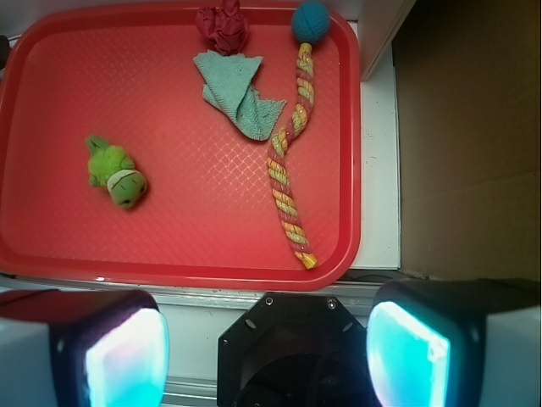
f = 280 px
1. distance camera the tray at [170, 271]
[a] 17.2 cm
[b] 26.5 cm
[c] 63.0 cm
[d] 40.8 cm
b
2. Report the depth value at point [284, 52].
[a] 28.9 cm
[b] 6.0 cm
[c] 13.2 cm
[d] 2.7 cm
a
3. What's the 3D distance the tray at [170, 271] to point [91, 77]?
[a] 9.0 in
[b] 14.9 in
a
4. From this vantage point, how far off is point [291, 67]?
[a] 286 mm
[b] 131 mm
a
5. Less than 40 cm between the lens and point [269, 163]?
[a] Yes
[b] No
a
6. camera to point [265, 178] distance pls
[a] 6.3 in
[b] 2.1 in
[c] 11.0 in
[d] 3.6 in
c
